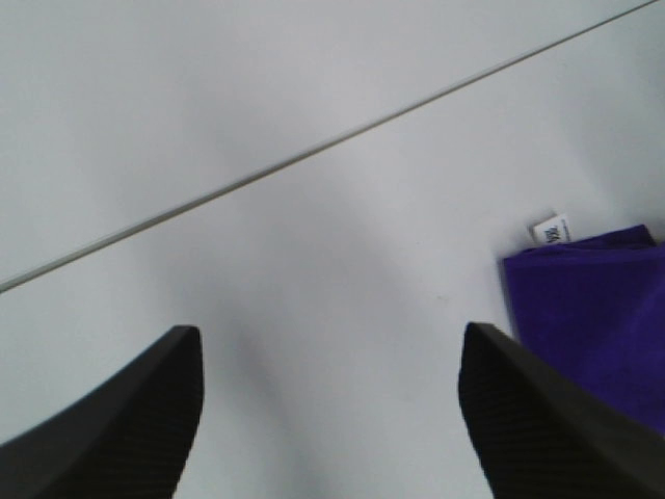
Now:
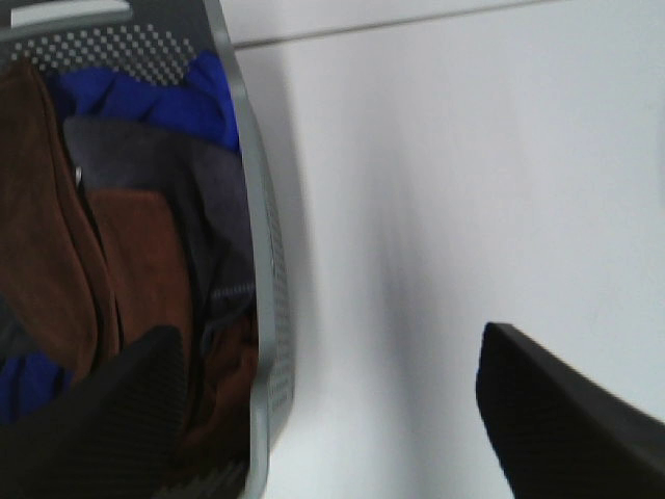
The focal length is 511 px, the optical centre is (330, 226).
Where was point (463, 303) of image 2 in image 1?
out of view
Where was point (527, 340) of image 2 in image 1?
on the gripper
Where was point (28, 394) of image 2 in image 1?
out of view
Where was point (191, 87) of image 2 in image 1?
out of view
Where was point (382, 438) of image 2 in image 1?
out of view
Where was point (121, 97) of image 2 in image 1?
out of view
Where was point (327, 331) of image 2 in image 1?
out of view
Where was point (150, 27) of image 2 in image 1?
out of view
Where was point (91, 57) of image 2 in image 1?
out of view
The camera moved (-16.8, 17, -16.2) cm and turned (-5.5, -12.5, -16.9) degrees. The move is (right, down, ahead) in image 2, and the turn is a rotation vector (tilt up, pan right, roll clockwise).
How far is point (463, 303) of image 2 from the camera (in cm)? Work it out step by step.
In image 1: out of view, so can't triangulate
Depth ~ 45.7 cm
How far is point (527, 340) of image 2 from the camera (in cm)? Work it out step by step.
In image 1: it moves with the camera, so can't triangulate
Depth ~ 10.8 cm
